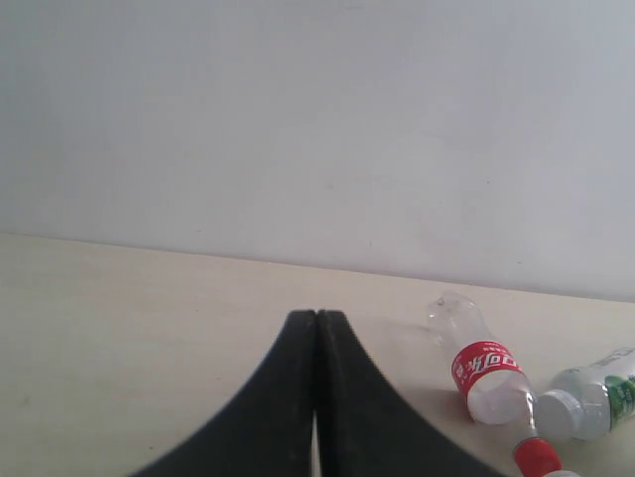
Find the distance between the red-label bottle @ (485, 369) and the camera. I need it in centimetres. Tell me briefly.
The red-label bottle @ (485, 369) lies at roughly 44.9 centimetres from the camera.
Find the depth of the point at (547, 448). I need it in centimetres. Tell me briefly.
From where the picture was taken, the point at (547, 448) is about 39.1 centimetres away.
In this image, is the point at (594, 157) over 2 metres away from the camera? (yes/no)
no
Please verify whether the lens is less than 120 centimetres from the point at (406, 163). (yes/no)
yes
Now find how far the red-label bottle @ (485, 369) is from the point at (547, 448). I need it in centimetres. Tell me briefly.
Measured in 3D, the distance from the point at (547, 448) to the red-label bottle @ (485, 369) is 7.9 centimetres.
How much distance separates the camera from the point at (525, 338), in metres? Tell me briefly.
The camera is separated from the point at (525, 338) by 0.628 metres.
